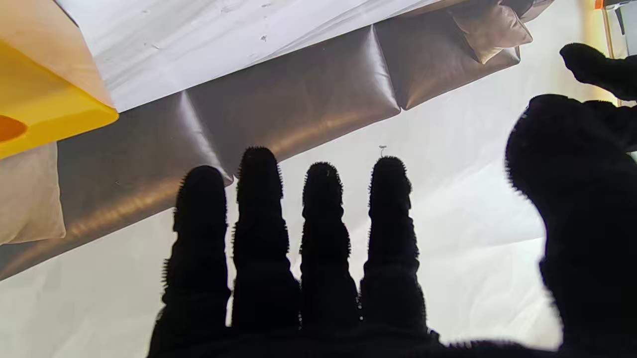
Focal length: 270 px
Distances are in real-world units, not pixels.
est. distance the point at (474, 50) to the point at (410, 45): 197 mm
more distant: the point at (133, 35) or the point at (159, 102): the point at (159, 102)
farther-by the point at (410, 45) vs the point at (21, 152): 187 mm
the point at (150, 185) depth value: 459 mm
measured depth of the point at (474, 50): 667 mm
the point at (246, 257) ↔ the point at (159, 102) distance: 474 mm
the point at (246, 257) z distance from camera: 94 mm
